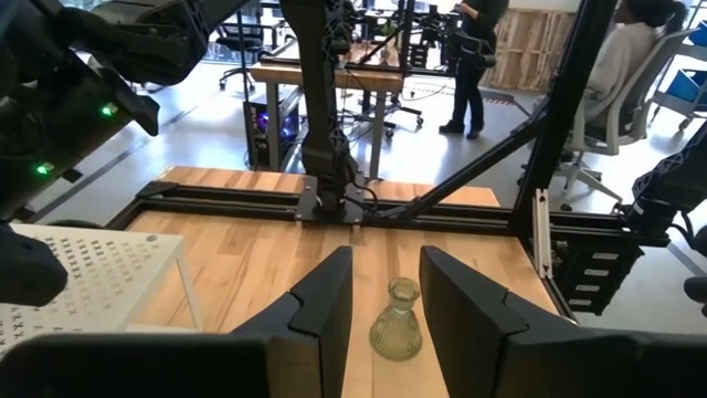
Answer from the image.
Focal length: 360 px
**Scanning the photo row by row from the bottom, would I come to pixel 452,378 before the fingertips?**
Yes.

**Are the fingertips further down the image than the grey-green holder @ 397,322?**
No.

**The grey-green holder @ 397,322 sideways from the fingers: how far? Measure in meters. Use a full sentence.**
The lateral offset of the grey-green holder @ 397,322 from the gripper fingertips is 0.043 metres right.

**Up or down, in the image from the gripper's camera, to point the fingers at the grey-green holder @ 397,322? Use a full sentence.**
From the wrist cam's viewpoint, getting the tool on the grey-green holder @ 397,322 means going down.

